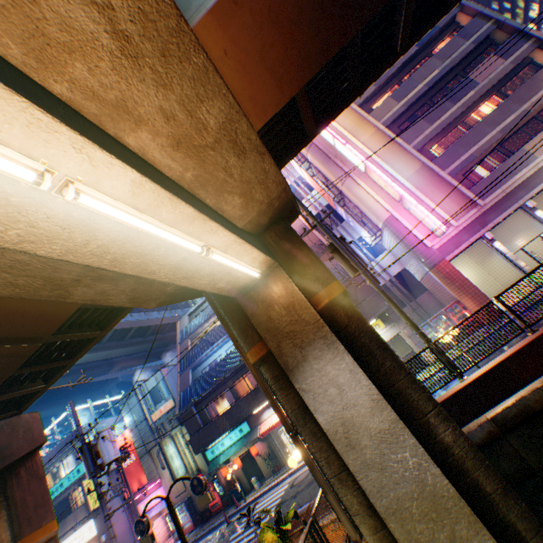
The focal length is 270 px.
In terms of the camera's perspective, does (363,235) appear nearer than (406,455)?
No

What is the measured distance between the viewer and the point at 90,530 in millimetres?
23812

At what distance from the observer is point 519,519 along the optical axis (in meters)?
4.99

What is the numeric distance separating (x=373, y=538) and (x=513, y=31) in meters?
29.5

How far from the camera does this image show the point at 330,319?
6.86 metres

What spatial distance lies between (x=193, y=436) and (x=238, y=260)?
66.5 ft

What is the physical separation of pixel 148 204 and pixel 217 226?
135cm

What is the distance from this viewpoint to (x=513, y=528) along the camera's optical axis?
498 centimetres

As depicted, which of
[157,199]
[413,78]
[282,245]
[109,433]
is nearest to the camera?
[157,199]

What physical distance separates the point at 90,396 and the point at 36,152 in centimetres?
6469

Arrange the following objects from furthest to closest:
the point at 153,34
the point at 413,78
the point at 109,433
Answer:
the point at 413,78 → the point at 109,433 → the point at 153,34

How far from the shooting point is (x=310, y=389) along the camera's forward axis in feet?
20.8

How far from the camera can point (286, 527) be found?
7090 millimetres

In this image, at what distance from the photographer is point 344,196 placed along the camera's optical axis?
22328mm

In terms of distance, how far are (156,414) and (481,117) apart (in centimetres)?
3623

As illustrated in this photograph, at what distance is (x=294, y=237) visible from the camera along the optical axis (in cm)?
768

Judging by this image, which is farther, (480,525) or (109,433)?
(109,433)

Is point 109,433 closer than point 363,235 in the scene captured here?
Yes

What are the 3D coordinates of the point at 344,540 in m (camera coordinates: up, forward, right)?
(-6.27, 6.32, 1.69)

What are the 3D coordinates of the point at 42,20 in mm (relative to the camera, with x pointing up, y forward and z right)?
(2074, 2246, -1892)

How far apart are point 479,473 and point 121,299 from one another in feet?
26.1

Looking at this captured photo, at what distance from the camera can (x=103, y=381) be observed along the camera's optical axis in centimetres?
5291

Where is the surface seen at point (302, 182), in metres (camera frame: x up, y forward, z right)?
(10.08, 30.88, 3.52)
